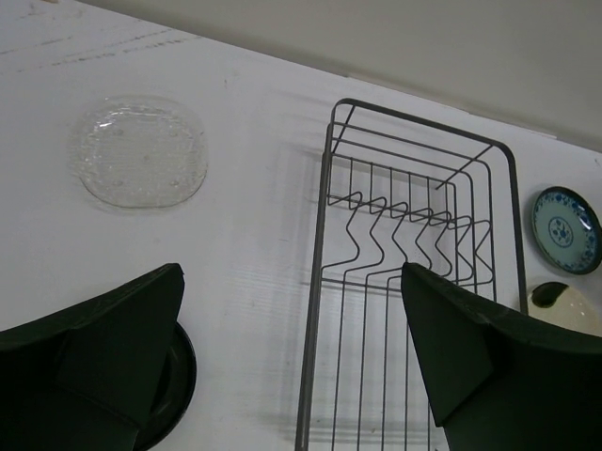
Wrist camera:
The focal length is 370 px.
<question>Is the rack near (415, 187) sitting left or right of the fingertips?</question>
<answer>Right</answer>
<question>I need to center on the black plate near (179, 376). Shift left or right?</question>
<answer>Left</answer>
<question>Along the approach axis only, how far from the fingertips to the rack in cm?</question>
<answer>Roughly 31.2 centimeters</answer>
